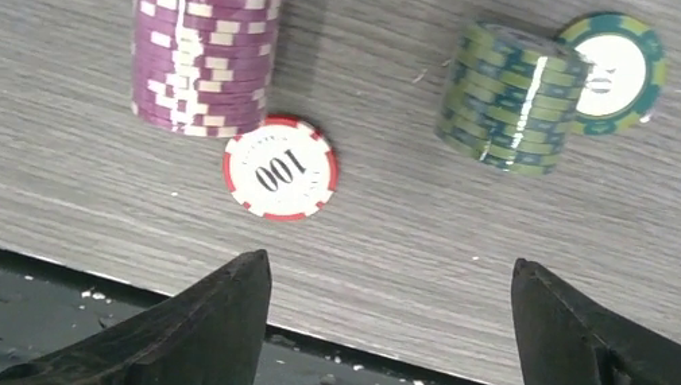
Which of these is closer to the viewer: point column 660, row 39 or point column 271, row 142?
point column 660, row 39
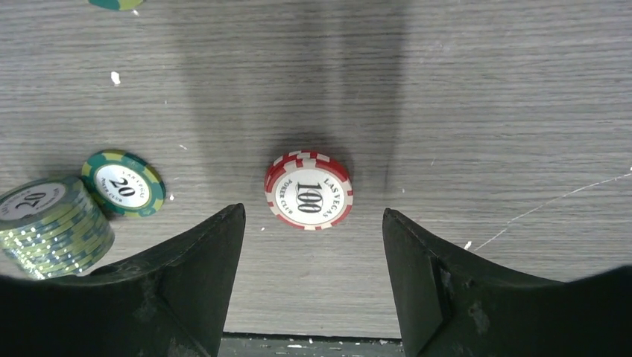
Which of these is closer to the viewer: point column 122, row 150 or point column 27, row 26?
point column 27, row 26
